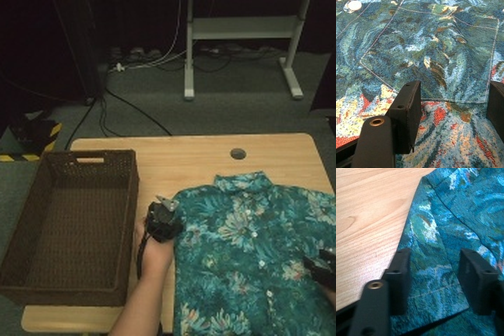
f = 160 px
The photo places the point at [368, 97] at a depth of 0.144 m.
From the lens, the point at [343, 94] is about 0.159 m away.
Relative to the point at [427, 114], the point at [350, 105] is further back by 0.034 m.
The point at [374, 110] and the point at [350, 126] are 0.021 m apart.
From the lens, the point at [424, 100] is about 0.129 m away.
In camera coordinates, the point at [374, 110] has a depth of 0.132 m.
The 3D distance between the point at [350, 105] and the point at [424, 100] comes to 0.069 m.
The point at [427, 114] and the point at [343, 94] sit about 0.087 m from each other.
